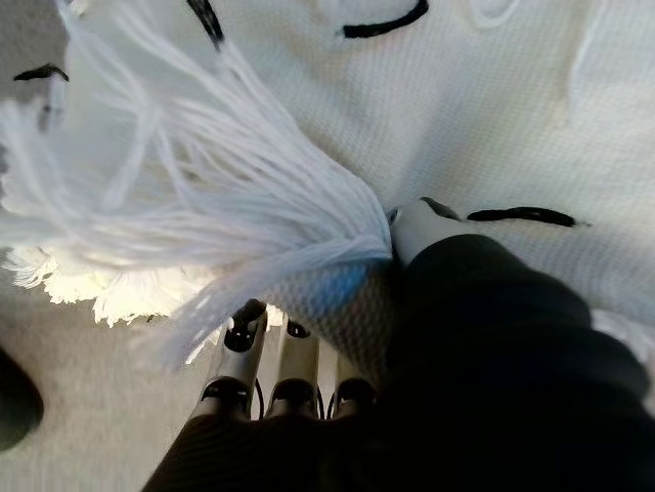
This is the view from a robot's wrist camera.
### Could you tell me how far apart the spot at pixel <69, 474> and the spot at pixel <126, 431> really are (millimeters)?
50 mm

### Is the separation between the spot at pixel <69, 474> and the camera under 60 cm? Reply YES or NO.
YES

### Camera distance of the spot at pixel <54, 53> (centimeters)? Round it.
27 cm

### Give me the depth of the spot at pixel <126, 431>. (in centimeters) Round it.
27 cm

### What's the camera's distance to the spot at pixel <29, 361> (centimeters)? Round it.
25 cm

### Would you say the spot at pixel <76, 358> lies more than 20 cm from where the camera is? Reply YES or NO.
YES

